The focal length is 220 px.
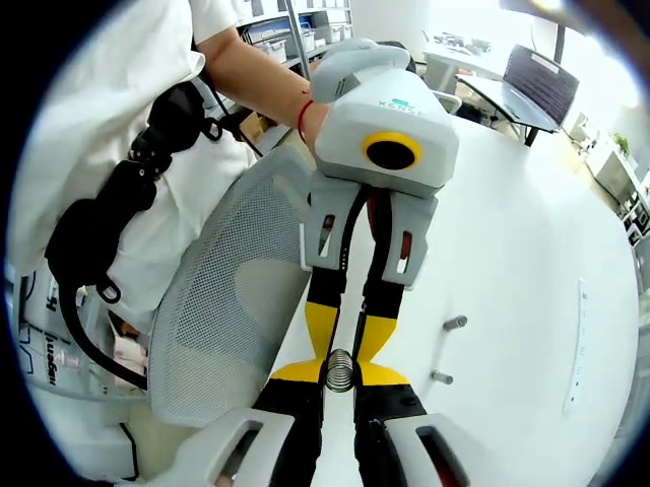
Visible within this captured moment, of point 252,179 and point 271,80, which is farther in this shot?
point 252,179

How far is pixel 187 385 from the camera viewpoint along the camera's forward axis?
0.19 meters

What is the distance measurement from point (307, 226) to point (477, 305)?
0.966 ft

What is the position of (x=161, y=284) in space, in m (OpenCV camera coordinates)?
(-0.196, 0.030, 0.185)

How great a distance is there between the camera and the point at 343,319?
11.79 inches

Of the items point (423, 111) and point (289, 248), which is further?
point (289, 248)

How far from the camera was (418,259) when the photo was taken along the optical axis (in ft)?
0.42

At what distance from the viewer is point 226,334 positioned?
264mm

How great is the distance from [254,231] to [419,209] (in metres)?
0.23

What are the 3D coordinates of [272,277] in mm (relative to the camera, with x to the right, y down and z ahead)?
(-96, 30, 322)

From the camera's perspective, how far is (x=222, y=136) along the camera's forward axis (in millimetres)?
215

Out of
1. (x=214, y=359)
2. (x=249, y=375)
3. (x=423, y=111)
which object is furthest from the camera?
(x=249, y=375)

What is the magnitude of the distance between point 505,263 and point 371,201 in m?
0.32

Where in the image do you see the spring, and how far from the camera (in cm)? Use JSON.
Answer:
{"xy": [340, 370], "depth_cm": 10.4}

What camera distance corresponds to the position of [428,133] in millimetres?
70

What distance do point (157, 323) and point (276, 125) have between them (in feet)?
6.12

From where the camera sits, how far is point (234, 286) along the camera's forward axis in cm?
27.5

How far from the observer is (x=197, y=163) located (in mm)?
178

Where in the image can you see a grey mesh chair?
(229, 305)
